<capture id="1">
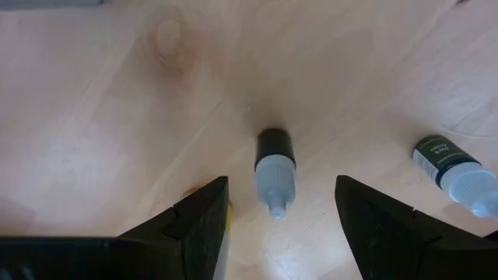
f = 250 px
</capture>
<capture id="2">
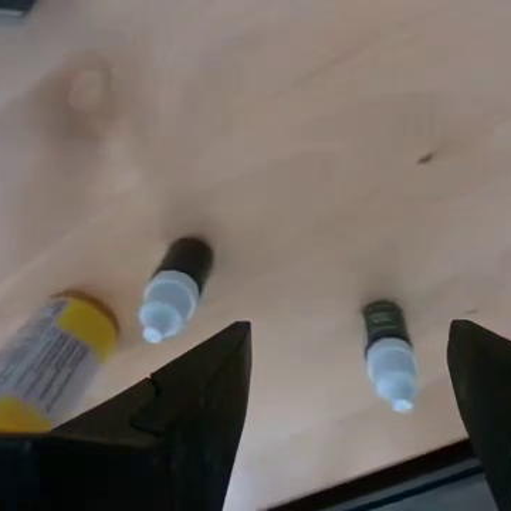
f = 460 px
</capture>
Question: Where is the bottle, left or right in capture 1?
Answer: Right.

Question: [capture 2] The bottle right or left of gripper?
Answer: Left.

